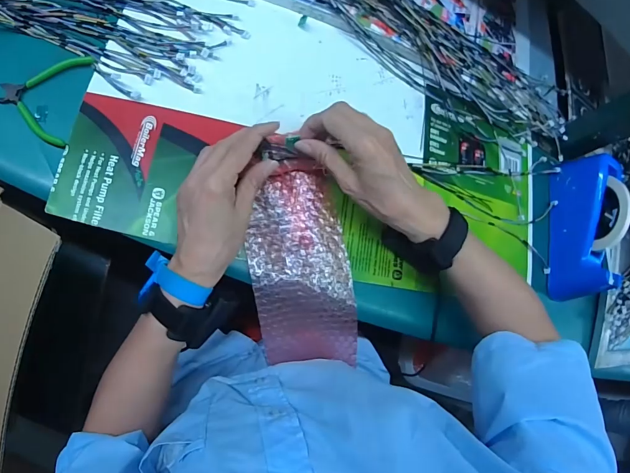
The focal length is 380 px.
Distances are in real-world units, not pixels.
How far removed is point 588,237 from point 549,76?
27.5 cm

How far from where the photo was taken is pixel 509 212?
0.469 metres

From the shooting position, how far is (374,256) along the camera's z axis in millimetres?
403

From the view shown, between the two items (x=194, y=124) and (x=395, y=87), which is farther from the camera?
(x=395, y=87)

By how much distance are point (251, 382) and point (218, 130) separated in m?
0.256

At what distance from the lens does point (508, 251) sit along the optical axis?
45.9 centimetres

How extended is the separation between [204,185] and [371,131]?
14.5cm

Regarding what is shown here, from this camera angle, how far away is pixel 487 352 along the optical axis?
314 mm

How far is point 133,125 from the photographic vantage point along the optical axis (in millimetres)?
345

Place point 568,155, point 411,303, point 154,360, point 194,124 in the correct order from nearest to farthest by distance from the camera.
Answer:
point 154,360 → point 194,124 → point 411,303 → point 568,155

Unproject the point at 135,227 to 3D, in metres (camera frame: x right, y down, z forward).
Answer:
(-0.170, -0.006, 0.335)

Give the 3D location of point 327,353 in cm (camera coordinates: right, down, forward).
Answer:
(1.5, 13.0, 41.3)

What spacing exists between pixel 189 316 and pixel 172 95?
226 mm

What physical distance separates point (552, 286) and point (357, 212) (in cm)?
32.4

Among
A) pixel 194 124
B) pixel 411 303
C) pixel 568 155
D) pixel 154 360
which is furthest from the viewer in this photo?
pixel 568 155

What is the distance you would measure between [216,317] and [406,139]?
0.293 m

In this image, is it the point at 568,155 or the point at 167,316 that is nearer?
the point at 167,316

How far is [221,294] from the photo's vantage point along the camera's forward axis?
36.0cm

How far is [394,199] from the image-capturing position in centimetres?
31.7

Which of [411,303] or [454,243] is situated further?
[411,303]

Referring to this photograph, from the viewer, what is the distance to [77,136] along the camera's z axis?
32.4 centimetres

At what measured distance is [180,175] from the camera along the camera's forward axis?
1.167 ft

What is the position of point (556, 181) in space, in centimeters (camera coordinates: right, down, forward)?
(37.0, -7.4, 49.3)
